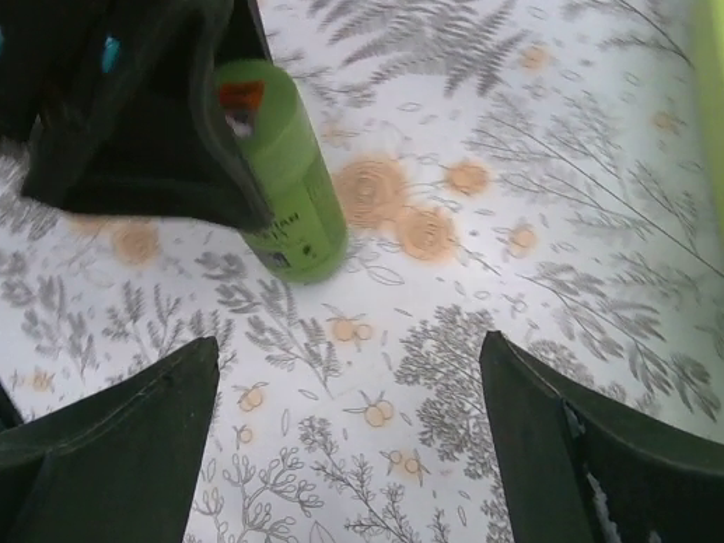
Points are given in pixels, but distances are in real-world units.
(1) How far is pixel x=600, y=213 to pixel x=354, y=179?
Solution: They're about 13 centimetres apart.
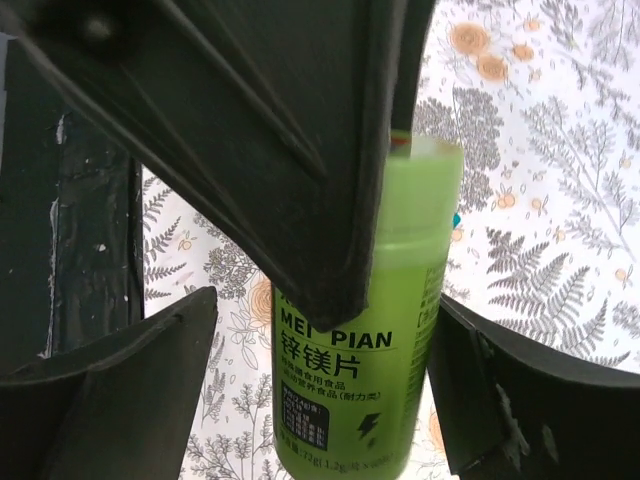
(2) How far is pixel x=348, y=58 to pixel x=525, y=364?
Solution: They're about 7 centimetres apart.
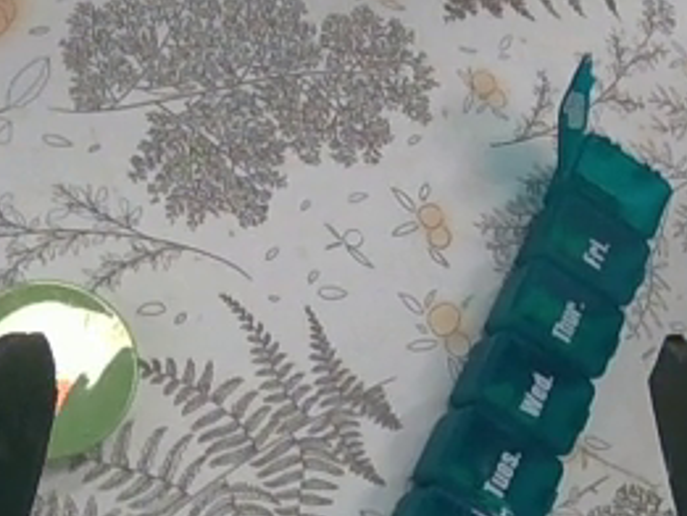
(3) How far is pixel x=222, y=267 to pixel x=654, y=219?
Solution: They're about 16 centimetres apart.
